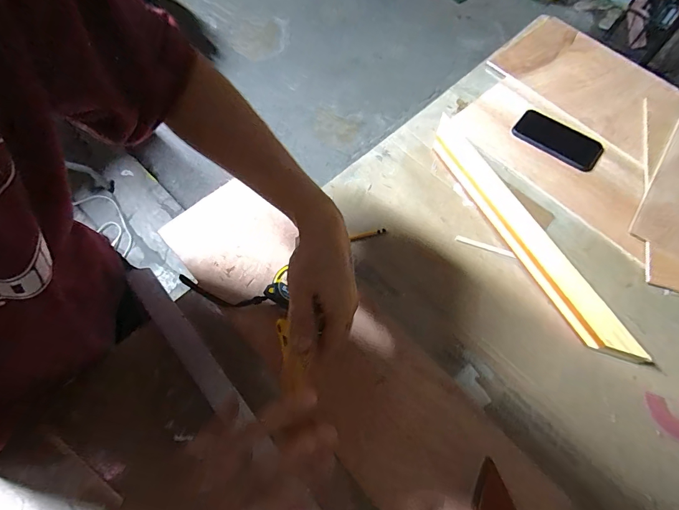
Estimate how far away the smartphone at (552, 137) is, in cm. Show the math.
Edges: (518, 120), (598, 160)
Physical size across the view ≈ 16.4 cm
Size in the image = √((598 − 518)² + (160 − 120)²) = 89 px
Focal length ≈ 360 px
Depth = focal length × physical size / size in the image = 360 × 16.4 / 89 = 66.3 cm
